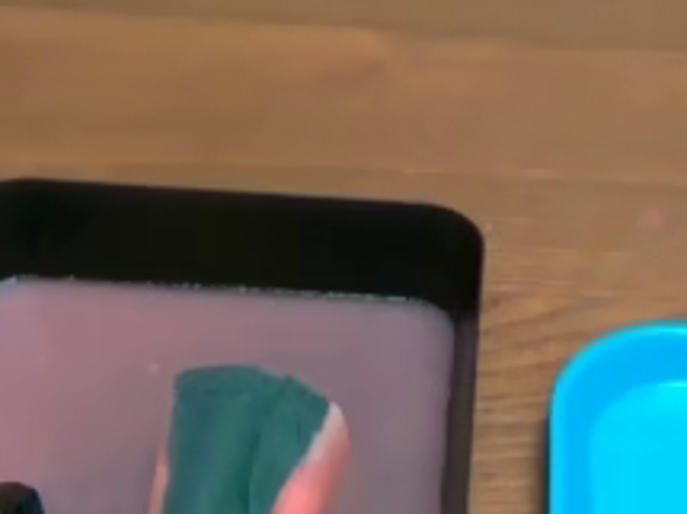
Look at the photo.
Euclidean distance the point at 512,138 to the point at 148,470 (millimeters) = 250
the point at 234,435 / the point at 599,496 distance (millimeters) = 108
the point at 512,138-the point at 234,435 closer to camera = point at 234,435
